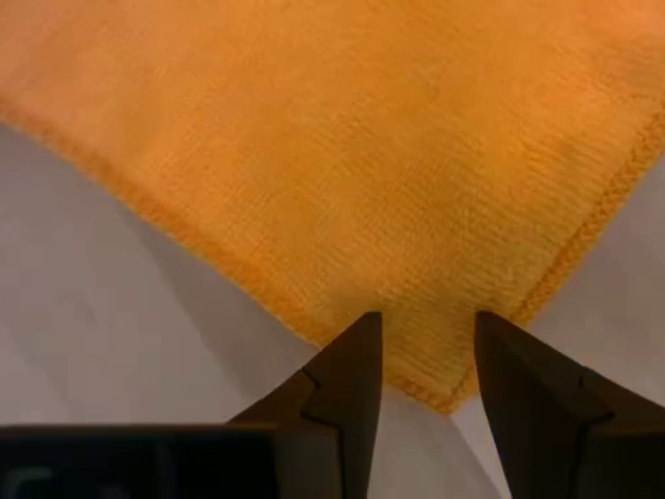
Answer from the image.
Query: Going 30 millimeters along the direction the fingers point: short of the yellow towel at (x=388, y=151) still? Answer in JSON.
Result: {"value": false}
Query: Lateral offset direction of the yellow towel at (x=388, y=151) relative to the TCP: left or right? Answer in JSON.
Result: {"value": "left"}
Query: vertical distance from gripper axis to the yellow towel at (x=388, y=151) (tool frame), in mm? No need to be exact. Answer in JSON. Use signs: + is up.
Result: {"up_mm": 40}
